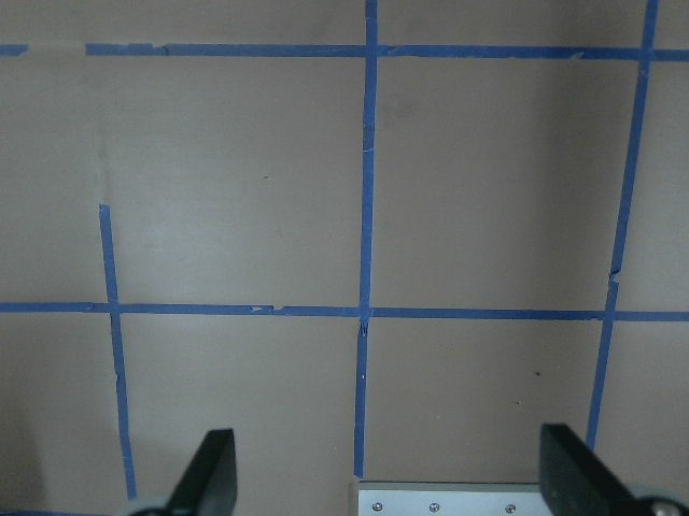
**From where this photo was taken, how far away is the point at (146, 467)?**
53.7 centimeters

**Please report the distance between the lens and the point at (568, 117).**
44.6 centimeters

**For this image, determine the depth of the point at (380, 275).**
48.3 centimeters

